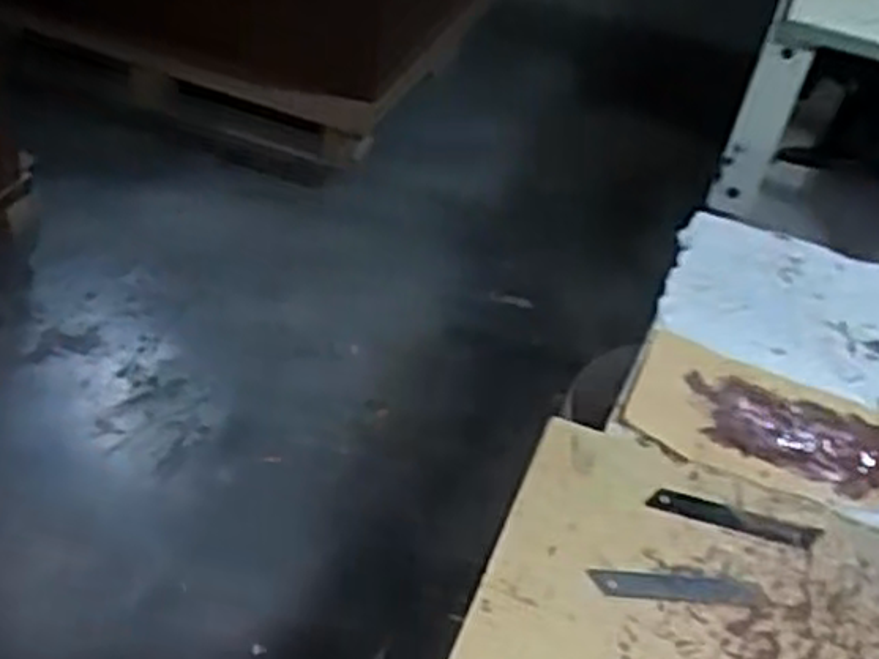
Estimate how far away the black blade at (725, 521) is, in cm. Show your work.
Endpoints: (648, 497), (815, 542)
Real span ~ 10.3 cm
Span in pixels = sqrt((815 - 648)**2 + (542 - 497)**2) = 173 px
Focal length ~ 1060 px
Depth = focal length * real span / span in pixels = 1060 * 10.3 / 173 = 63.1 cm
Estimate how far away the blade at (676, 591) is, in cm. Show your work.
Endpoints: (591, 580), (764, 594)
Real span ~ 9.7 cm
Span in pixels = sqrt((764 - 591)**2 + (594 - 580)**2) = 174 px
Depth = focal length * real span / span in pixels = 1060 * 9.7 / 174 = 59.1 cm
